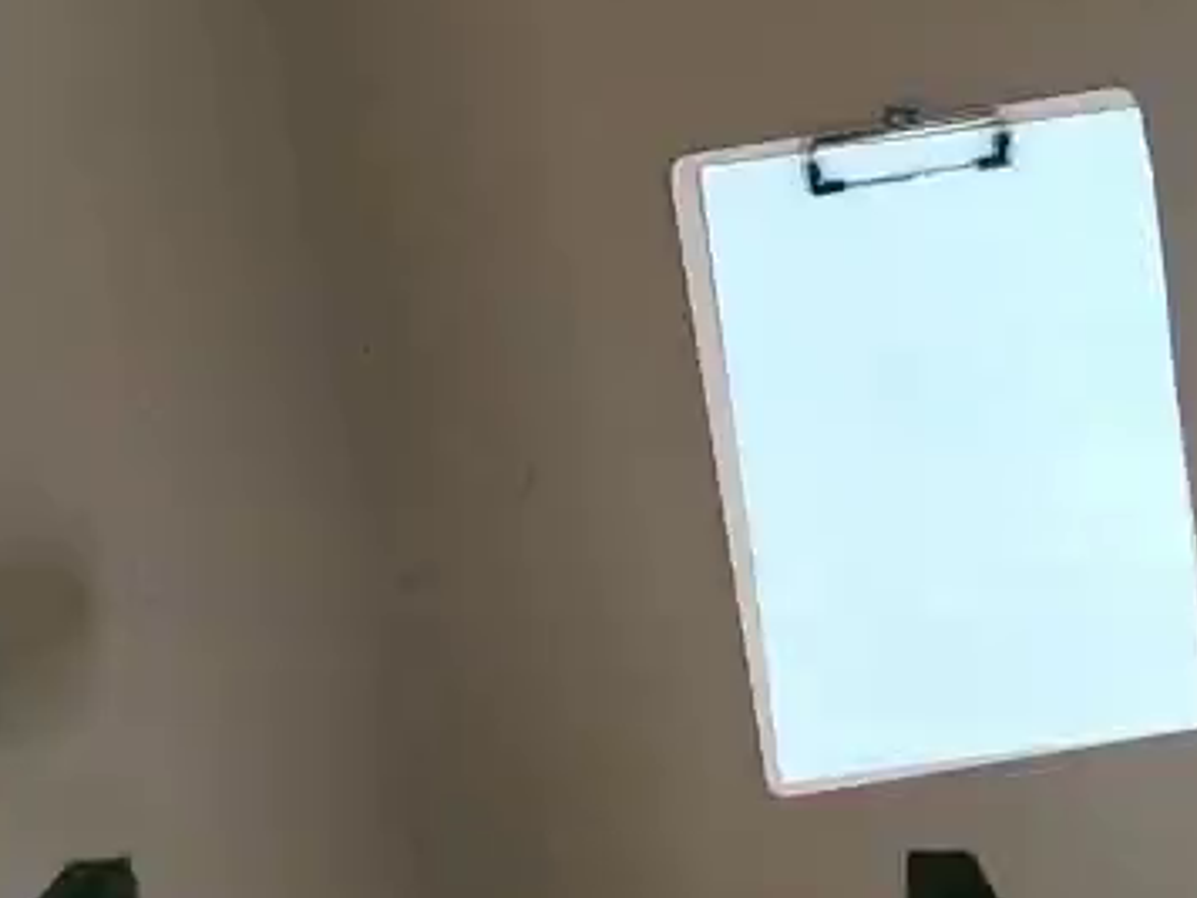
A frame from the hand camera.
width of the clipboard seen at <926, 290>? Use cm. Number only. 22.2
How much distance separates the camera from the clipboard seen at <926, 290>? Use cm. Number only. 61.7
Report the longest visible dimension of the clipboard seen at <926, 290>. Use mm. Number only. 315
